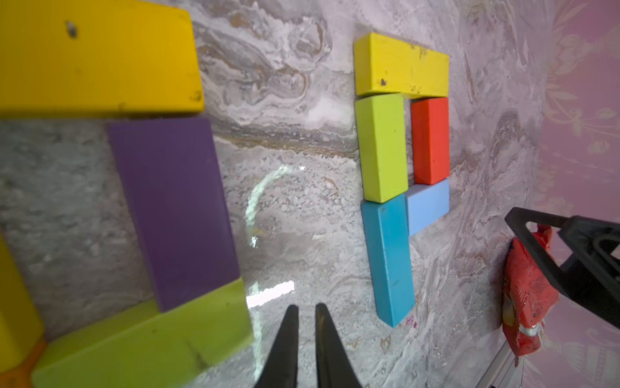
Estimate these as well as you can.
1. What's the z-distance of the teal block seen at x=388, y=262 from the camera? Tell me briefly.
That's 14.8 cm.
2. What's the z-distance of the purple block seen at x=174, y=212 from the camera? Tell me briefly.
That's 7.4 cm.
3. What's the z-distance of the red block seen at x=430, y=139 from the camera? Tell me briefly.
That's 16.2 cm.
4. What's the z-distance of the darker yellow block seen at x=93, y=57 from the camera? Tell me briefly.
That's 5.9 cm.
5. What's the z-distance of the lime green block seen at x=382, y=148 from the camera? Tell me briefly.
That's 13.1 cm.
